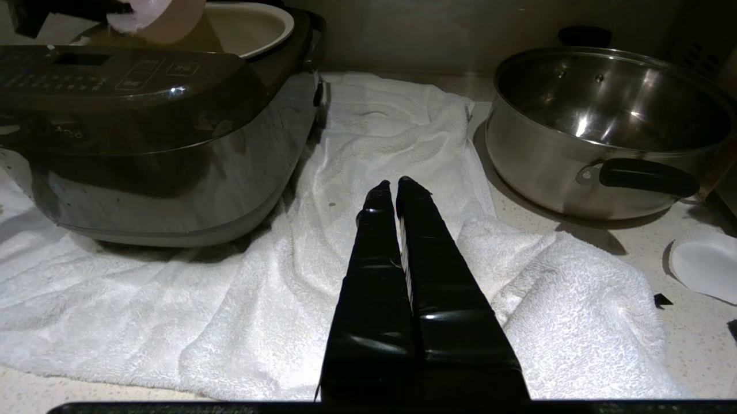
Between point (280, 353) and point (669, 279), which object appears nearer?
point (280, 353)

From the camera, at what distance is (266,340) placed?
12.53 inches

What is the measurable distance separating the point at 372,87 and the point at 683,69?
40.7 centimetres

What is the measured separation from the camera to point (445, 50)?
62.0 cm

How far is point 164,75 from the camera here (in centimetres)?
26.9

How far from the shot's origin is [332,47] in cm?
63.8

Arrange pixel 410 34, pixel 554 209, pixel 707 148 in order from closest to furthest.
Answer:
pixel 707 148
pixel 554 209
pixel 410 34

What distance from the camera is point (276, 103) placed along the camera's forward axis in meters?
0.339

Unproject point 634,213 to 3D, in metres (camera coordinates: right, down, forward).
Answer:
(0.288, 0.003, 0.398)

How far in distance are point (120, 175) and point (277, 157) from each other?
12.9 cm

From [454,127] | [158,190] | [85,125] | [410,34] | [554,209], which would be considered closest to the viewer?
[85,125]

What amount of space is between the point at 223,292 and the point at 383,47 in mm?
480

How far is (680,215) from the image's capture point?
0.443 meters

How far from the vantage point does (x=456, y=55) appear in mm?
623

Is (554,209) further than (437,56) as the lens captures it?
No

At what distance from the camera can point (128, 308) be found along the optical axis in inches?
13.51

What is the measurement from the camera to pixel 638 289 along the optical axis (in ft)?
0.931

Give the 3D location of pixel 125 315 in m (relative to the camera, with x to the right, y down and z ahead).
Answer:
(-0.221, 0.096, 0.338)

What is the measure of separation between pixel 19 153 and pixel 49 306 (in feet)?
0.491

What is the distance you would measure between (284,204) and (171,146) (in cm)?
16.2

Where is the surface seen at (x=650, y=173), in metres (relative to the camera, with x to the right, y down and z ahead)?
(0.233, -0.030, 0.304)

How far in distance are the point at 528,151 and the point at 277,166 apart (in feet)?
0.877

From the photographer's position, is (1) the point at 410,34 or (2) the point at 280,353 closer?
(2) the point at 280,353
